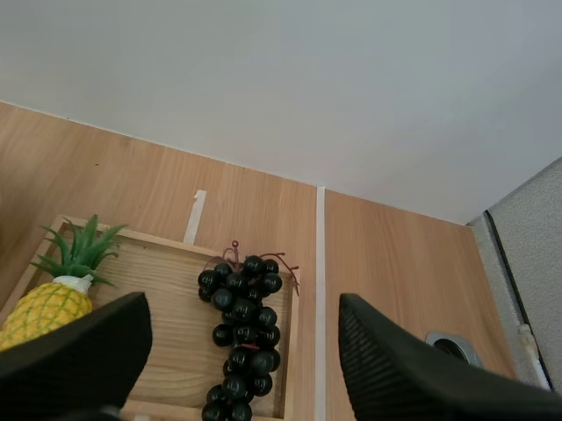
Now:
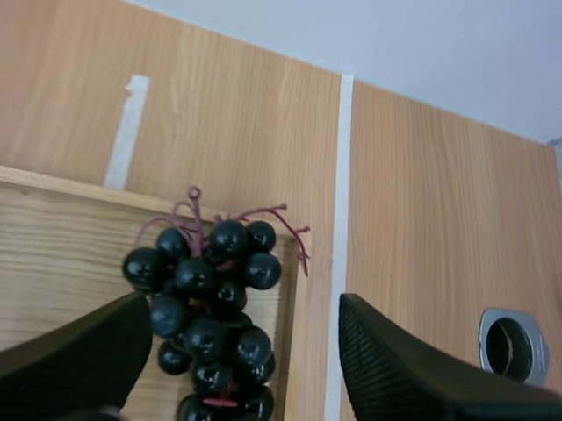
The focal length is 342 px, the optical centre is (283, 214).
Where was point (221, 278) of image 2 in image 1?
[249, 287]
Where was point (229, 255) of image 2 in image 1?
[254, 274]
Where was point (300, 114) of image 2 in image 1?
[292, 209]
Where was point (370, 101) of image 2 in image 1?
[336, 201]
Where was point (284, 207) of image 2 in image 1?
[284, 254]
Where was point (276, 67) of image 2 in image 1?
[277, 184]
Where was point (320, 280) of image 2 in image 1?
[308, 305]
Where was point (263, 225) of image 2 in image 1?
[272, 261]
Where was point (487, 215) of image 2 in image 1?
[424, 270]
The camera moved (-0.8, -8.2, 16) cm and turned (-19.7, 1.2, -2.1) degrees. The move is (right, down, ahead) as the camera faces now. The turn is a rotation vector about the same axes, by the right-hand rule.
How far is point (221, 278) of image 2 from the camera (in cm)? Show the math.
Match in image 1: (249, 287)
Lens distortion: small
Corrected for the turn = (249, 287) rotated by (19.7, -1.2, 2.1) degrees = (242, 167)
Shift in y = 167 − 278 = -111 px
Pixels from centre = 167 − 214 = -47 px
Depth = (focal length × move down − pixels from centre × move ahead) / shift = (342 × (-8.2) − (-47) × 16) / (-111) = (-2804.4 − (-752)) / (-111) = -2052.4 / (-111) = 18.5 cm
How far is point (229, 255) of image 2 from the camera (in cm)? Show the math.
Match in image 1: (254, 274)
Lens distortion: small
Corrected for the turn = (254, 274) rotated by (19.7, -1.2, 2.1) degrees = (247, 154)
Shift in y = 154 − 255 = -101 px
Pixels from centre = 154 − 214 = -60 px
Depth = (focal length × move down − pixels from centre × move ahead) / shift = (342 × (-8.2) − (-60) × 16) / (-101) = (-2804.4 − (-960)) / (-101) = -1844.4 / (-101) = 18.3 cm
